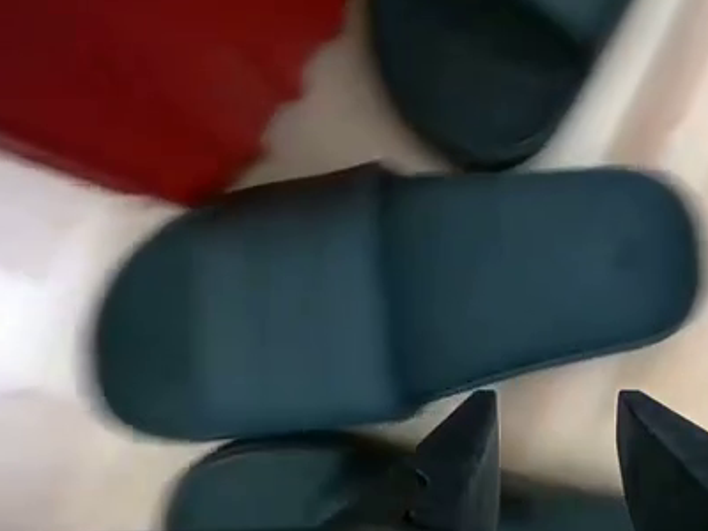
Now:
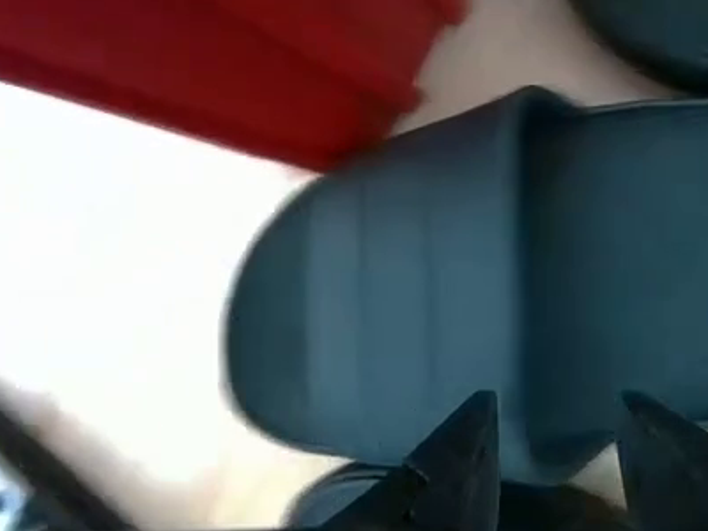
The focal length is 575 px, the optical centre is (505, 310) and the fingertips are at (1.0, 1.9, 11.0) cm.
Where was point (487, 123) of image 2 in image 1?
[348, 182]
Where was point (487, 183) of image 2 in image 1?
[353, 222]
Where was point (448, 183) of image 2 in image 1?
[323, 221]
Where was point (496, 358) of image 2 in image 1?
[369, 346]
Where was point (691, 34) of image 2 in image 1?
[473, 134]
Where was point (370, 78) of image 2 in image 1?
[232, 138]
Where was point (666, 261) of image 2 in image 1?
[465, 274]
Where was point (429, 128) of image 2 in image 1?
[292, 184]
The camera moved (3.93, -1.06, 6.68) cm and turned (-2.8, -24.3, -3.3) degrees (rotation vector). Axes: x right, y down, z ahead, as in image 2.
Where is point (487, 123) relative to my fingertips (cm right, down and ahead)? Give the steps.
In image 1: (348, 182)
Lens distortion: small
Corrected for the turn = (348, 182) rotated by (2.8, 24.3, 3.3) degrees = (604, 153)
Shift in x = 604 - 487 = 117 px
Pixels from centre = 604 - 505 = 99 px
Depth = (focal length * move right - pixels from centre * move ahead) / shift = (575 * 3.93 - 99 * 6.68) / 117 = (2259.75 - 661.32) / 117 = 1598.43 / 117 = 13.7 cm
Right of the camera = (x - centre x) * depth / focal length = (487 - 505) * 13.7 / 575 = -0.4 cm
Down from the camera = (y - centre y) * depth / focal length = (123 - 310) * 13.7 / 575 = -4.5 cm
From the fingertips = (right, down, depth) - fingertips = (-0.4, -4.5, 13.7) - (1.0, 1.9, 11.0) = (-1.4, -6.4, 2.7) cm
Would closing now pinch that exact spot? no
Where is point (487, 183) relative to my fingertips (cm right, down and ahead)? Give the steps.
In image 1: (353, 222)
Lens distortion: small
Corrected for the turn = (353, 222) rotated by (2.8, 24.3, 3.3) degrees = (607, 193)
Shift in x = 607 - 487 = 120 px
Pixels from centre = 607 - 505 = 102 px
Depth = (focal length * move right - pixels from centre * move ahead) / shift = (575 * 3.93 - 102 * 6.68) / 120 = (2259.75 - 681.36) / 120 = 1578.39 / 120 = 13.2 cm
Right of the camera = (x - centre x) * depth / focal length = (487 - 505) * 13.2 / 575 = -0.4 cm
Down from the camera = (y - centre y) * depth / focal length = (183 - 310) * 13.2 / 575 = -2.9 cm
From the fingertips = (right, down, depth) - fingertips = (-0.4, -2.9, 13.2) - (1.0, 1.9, 11.0) = (-1.4, -4.8, 2.2) cm
Would closing now pinch that exact spot? no
